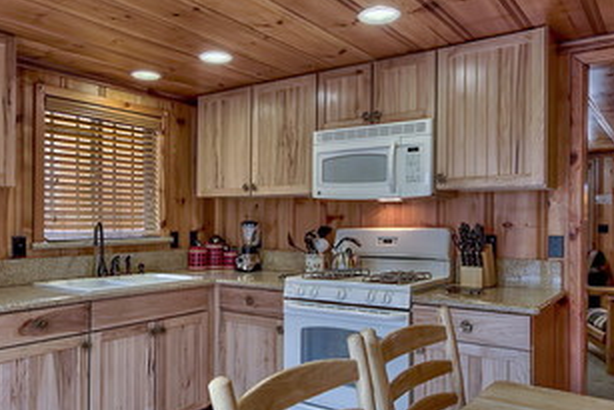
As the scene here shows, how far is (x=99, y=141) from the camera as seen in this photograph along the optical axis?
11.2ft

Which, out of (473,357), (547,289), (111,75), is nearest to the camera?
(473,357)

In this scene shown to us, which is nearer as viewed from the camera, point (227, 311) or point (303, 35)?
point (303, 35)

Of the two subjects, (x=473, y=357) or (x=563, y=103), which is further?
(x=563, y=103)

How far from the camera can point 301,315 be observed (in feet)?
9.44

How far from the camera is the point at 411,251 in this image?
324 cm

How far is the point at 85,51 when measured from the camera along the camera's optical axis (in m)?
2.89

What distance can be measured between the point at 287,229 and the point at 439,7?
188cm

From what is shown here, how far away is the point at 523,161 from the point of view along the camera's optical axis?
8.85ft

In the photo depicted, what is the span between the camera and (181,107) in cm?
396

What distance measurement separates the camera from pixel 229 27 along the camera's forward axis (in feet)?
8.43

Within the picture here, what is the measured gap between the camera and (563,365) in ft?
9.22

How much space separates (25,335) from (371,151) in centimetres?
195

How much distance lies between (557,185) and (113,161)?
2627 millimetres

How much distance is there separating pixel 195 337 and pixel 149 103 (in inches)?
64.3

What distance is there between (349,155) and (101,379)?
1.77 m

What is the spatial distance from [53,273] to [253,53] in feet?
5.55

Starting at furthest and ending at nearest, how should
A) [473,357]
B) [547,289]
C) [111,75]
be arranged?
[111,75] > [547,289] > [473,357]

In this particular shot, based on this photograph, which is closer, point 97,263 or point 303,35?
point 303,35

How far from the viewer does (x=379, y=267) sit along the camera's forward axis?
3309 mm

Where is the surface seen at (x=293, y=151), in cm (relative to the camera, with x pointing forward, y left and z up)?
(343, 9, 34)

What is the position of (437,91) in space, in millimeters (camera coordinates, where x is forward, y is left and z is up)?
(2964, -687, 604)

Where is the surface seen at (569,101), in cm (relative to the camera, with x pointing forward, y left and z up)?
(292, -136, 54)
